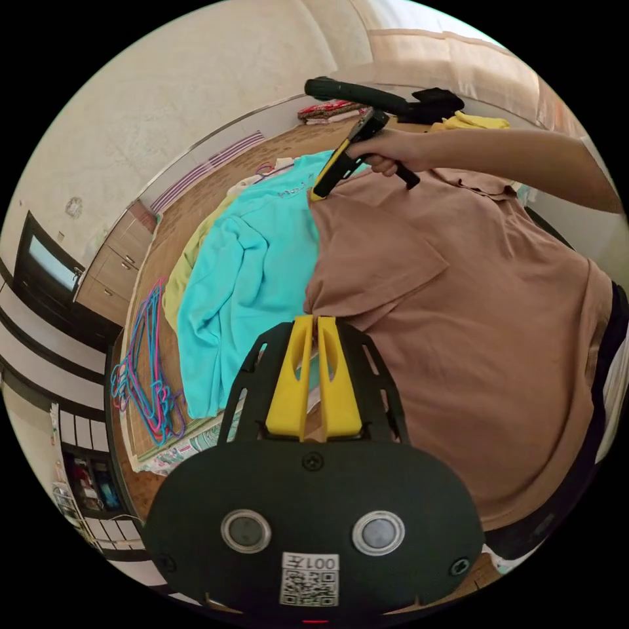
* **3D distance between the surface at (406,365) and the surface at (356,415):** 13.9 cm
* **the surface at (452,289) depth:** 19.3 cm
* **the surface at (406,365) depth:** 18.0 cm
* **the surface at (356,415) range from camera:** 6.5 cm
* **depth at the surface at (389,322):** 19.9 cm
* **the surface at (195,237) depth from viewpoint:** 46.6 cm
* **which farther the surface at (187,275) vs the surface at (469,298):** The surface at (187,275)
* **Euclidean the surface at (187,275)–the surface at (389,322):** 46.0 cm
